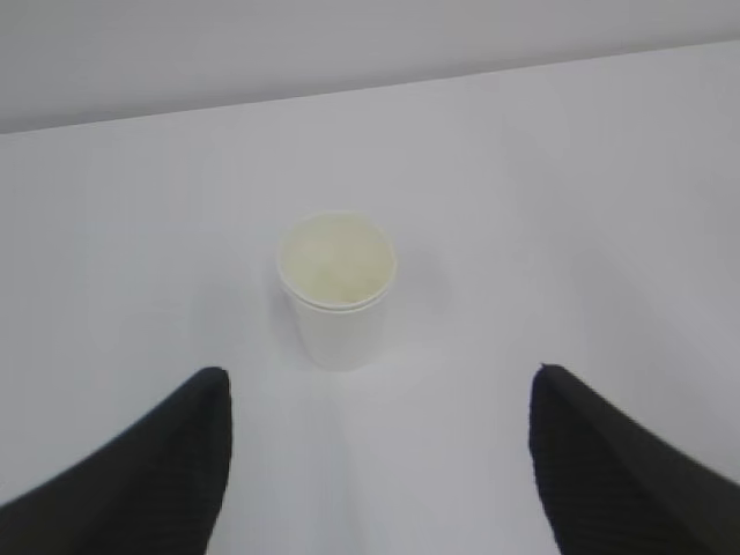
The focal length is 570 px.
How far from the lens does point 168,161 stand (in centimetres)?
51.6

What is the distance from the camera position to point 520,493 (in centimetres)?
32.3

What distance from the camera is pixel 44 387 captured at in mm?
368

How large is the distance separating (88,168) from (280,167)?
0.557ft

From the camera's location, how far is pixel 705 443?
0.341 meters

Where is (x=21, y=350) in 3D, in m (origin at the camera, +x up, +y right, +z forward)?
(-0.062, -0.235, 0.387)

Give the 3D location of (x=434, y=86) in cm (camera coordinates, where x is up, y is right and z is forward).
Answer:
(17.9, 6.6, 59.2)

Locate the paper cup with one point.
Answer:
(335,289)

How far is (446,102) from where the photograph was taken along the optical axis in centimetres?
57.4

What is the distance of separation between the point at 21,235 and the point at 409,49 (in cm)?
39.9

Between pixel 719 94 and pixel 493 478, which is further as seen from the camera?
pixel 719 94

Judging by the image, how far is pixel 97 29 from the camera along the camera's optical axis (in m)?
0.510

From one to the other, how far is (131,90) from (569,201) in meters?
0.427

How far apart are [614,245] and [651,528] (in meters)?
0.406

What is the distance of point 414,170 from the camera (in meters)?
0.506

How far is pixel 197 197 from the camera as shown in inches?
19.11

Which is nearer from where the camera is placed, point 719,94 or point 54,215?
point 54,215

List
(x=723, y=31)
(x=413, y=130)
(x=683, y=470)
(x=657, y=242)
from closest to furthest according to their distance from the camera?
(x=683, y=470) < (x=657, y=242) < (x=413, y=130) < (x=723, y=31)
